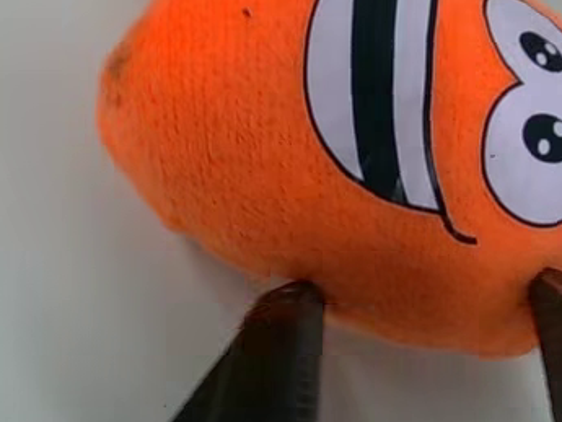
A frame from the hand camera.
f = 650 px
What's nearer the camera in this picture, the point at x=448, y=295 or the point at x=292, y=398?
The point at x=292, y=398.
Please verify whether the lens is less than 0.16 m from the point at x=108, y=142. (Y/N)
Y.
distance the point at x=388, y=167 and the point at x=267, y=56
0.023 m.
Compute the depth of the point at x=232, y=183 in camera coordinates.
0.092 m.
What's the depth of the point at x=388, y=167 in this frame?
0.087 m.
